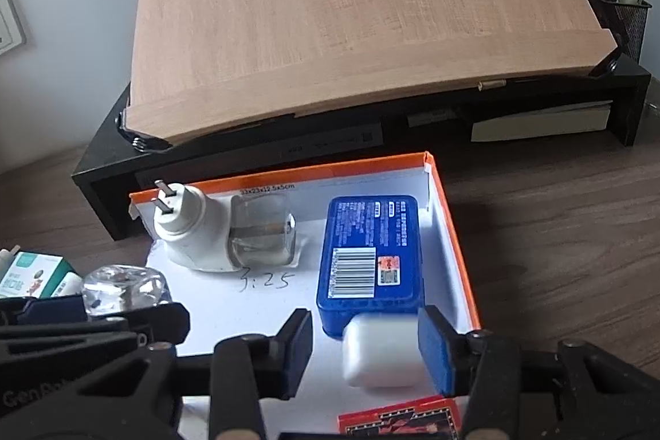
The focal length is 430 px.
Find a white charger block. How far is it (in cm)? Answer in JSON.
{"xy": [380, 354], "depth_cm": 19.4}
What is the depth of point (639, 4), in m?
0.37
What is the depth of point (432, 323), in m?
0.12
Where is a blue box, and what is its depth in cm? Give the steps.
Pixel: (370, 268)
Endpoints: (319, 268), (422, 261)
Size in the image = √((422 - 319)² + (268 - 261)²) = 103 px
Real size ≈ 5.7 cm
Depth = focal length × real size / size in the image = 430 × 5.7 / 103 = 23.8 cm
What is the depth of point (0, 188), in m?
0.44
